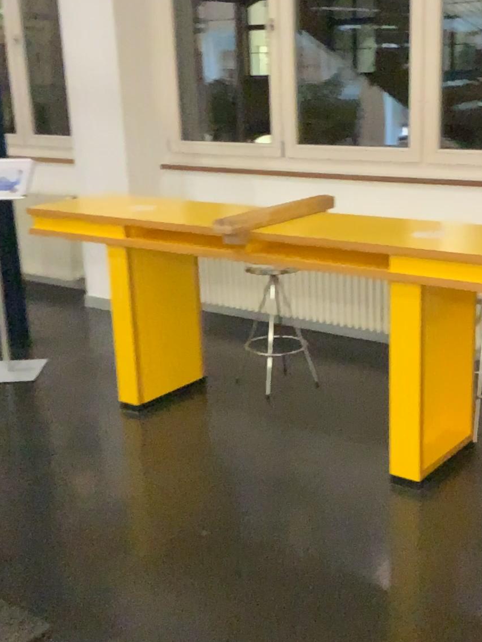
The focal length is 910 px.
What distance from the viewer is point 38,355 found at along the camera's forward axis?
4965 mm

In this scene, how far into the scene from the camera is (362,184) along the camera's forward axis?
15.6ft

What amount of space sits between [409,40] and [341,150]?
2.27 feet

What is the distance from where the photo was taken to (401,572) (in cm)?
272

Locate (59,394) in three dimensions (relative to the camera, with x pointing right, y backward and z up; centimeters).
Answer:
(-86, -436, -34)

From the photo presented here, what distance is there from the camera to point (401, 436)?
323 centimetres

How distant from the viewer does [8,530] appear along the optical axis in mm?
3075

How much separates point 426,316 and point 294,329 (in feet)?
5.63

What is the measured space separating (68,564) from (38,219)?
201cm

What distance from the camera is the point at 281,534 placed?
9.77 feet

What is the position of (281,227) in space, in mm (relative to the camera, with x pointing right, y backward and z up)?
(155, -3455, 357)

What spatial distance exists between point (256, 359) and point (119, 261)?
0.97m

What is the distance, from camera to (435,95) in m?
4.55

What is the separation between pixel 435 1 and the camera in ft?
14.5

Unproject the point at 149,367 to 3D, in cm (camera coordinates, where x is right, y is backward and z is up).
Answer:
(-41, -416, -21)

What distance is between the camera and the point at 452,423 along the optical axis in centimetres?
336
